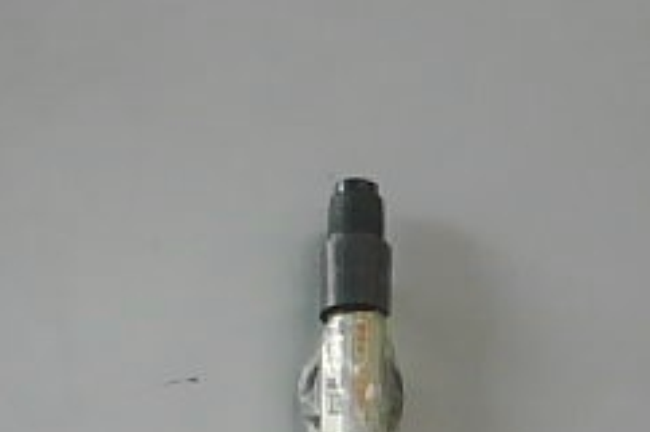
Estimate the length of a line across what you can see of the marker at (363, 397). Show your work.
True span ≈ 3.1 cm
Endpoints: (299, 397), (404, 397)
Span in pixels = 404 - 299 = 105 px
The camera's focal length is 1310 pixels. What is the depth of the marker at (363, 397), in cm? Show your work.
Distance from the camera = focal length × true span / span in pixels = 1310 × 3.1 / 105 = 38.7 cm
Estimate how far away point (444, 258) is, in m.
0.39
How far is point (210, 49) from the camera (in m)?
0.41
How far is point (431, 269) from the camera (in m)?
0.39
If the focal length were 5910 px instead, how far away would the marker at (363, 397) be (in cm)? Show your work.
Distance from the camera = focal length × true span / span in pixels = 5910 × 3.1 / 105 = 174.5 cm
